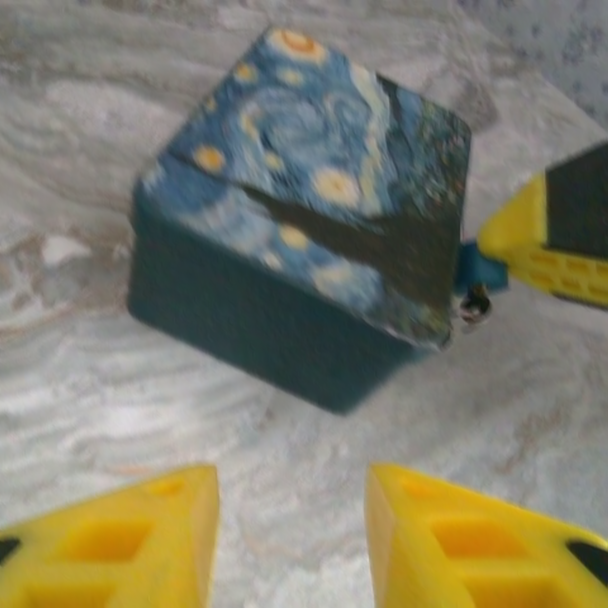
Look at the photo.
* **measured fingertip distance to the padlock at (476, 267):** 151 mm
